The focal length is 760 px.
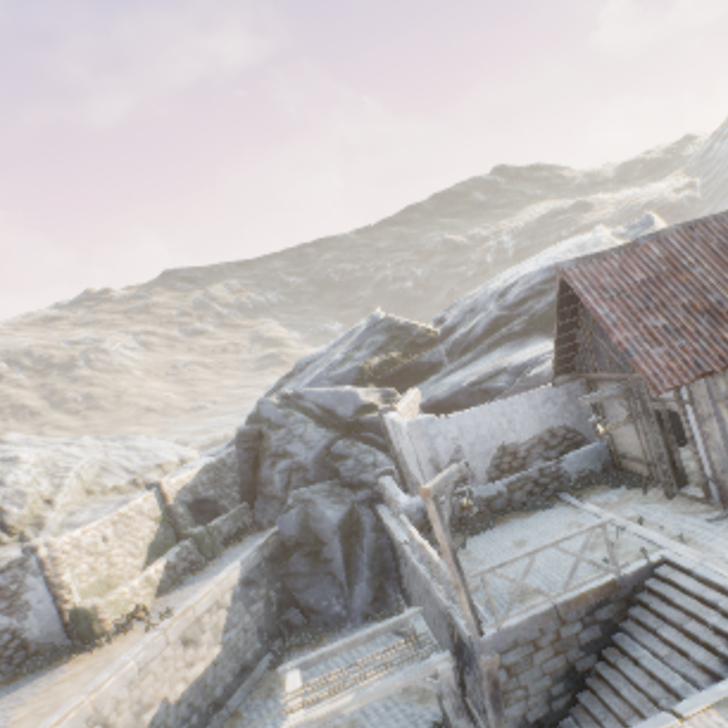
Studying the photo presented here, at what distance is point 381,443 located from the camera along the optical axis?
29540 mm

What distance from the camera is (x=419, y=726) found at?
17981 millimetres

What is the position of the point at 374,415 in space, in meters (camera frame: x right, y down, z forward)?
(0.66, 2.04, 30.10)

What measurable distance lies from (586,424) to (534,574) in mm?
6459

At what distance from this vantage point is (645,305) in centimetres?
1613

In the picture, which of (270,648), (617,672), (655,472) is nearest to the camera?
(617,672)

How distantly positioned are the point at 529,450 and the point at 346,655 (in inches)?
348

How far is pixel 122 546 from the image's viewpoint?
26.5 m

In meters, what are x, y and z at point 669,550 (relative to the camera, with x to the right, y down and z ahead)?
(6.05, 3.69, 14.10)

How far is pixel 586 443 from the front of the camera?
20.9 metres

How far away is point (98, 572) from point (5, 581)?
8.98ft

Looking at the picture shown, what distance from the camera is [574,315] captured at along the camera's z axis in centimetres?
1867

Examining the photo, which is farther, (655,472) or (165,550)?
(165,550)

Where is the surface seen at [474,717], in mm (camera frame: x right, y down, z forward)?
(2462, 7602, 16036)

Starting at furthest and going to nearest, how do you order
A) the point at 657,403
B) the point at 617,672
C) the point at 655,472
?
the point at 655,472
the point at 657,403
the point at 617,672

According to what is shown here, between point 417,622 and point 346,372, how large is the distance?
64.9 feet

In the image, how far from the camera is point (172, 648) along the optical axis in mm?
21787

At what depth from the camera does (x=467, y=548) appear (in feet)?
62.4

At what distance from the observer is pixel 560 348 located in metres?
19.4

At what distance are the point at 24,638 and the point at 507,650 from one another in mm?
15305

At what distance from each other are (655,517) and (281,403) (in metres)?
18.9

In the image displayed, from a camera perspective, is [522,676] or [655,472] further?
[655,472]

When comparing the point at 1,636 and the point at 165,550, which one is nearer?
the point at 1,636
